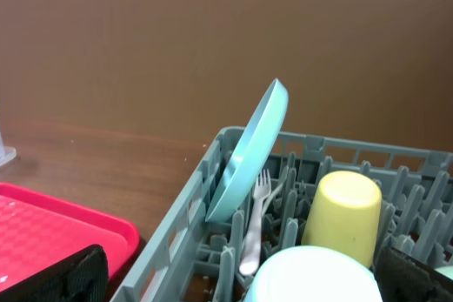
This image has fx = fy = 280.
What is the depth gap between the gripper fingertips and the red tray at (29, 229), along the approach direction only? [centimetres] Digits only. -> 21.1
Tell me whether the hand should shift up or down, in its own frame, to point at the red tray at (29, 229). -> down
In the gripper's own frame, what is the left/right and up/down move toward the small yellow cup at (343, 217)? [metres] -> 0.089 to the right and 0.081 down
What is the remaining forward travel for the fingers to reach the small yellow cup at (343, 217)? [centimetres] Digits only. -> 13.2
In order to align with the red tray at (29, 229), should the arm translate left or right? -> left
